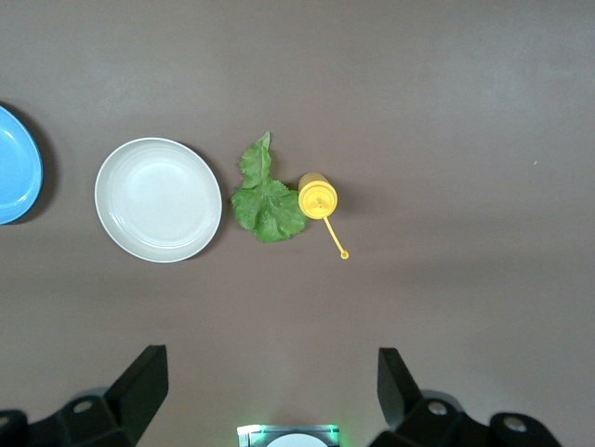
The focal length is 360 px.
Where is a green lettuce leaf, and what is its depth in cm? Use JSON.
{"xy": [265, 205], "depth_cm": 56.8}
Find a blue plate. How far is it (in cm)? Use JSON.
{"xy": [21, 171], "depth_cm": 56.5}
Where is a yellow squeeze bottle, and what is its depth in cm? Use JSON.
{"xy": [317, 197], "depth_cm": 43.3}
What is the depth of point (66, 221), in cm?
59.3
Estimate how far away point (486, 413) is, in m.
0.677
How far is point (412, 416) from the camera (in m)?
0.103
